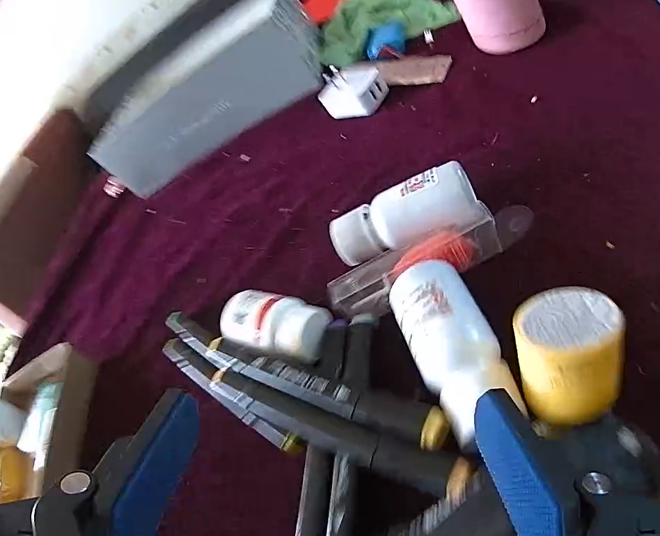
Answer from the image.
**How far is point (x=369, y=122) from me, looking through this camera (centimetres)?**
33.3

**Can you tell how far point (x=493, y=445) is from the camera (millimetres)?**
92

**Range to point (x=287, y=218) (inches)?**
12.5

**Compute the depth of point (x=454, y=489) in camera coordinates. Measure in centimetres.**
12.7

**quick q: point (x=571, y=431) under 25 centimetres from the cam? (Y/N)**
Y.

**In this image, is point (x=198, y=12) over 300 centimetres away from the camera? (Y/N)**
N.

